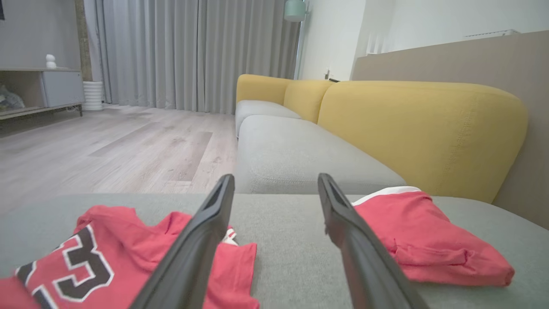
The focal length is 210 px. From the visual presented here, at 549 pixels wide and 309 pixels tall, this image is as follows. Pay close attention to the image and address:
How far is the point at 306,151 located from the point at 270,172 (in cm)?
20.6

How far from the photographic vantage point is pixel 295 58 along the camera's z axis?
11.211 feet

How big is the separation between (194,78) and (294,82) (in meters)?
1.708

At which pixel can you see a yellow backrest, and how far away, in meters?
(420, 128), 0.736 meters

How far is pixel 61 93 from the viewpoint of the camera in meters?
1.893

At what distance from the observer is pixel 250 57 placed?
3.287 meters

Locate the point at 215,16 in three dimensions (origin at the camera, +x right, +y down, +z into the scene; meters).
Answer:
(-0.866, -2.149, 3.008)

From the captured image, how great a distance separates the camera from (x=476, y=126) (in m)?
0.602

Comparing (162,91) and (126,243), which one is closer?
(126,243)

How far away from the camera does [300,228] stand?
315 mm

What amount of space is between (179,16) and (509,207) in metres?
3.848

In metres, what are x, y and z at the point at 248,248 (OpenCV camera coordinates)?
(-0.029, 0.095, 0.237)

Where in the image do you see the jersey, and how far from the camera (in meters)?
(107, 257), 0.200 meters

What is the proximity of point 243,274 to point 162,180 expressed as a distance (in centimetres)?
112.3

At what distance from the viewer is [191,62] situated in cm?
315.4

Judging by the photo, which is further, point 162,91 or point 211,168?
point 162,91

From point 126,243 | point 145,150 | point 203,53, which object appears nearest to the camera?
point 126,243

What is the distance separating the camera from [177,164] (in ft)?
4.548

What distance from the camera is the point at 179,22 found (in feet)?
9.654
